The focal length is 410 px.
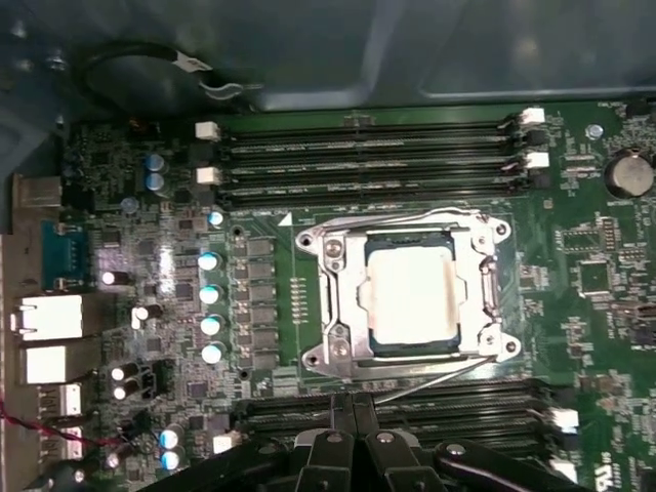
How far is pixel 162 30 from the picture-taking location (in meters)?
0.136

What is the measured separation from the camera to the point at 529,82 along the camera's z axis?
187mm

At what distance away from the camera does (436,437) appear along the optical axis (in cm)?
18.8

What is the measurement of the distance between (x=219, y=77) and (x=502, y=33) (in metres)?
0.112

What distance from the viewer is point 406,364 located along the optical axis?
19.1 cm

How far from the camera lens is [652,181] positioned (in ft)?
0.648

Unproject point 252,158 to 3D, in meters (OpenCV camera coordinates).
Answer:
(-0.035, -0.044, 0.193)

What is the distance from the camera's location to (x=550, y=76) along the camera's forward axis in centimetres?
18.1

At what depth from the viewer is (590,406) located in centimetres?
19.5

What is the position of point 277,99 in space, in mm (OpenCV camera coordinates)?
(-24, -72, 193)

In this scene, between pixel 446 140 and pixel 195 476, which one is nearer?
pixel 195 476

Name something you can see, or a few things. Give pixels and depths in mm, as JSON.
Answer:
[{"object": "motherboard", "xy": [267, 183], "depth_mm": 193}, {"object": "cpu", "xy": [410, 301], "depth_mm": 187}]

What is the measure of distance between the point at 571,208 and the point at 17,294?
25.2 cm

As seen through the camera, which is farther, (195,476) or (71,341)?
(71,341)

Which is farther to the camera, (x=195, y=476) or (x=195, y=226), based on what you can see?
(x=195, y=226)

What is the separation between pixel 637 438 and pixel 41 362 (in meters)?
0.270

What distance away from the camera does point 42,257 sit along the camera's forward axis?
17.6 centimetres

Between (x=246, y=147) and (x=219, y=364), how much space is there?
0.341ft
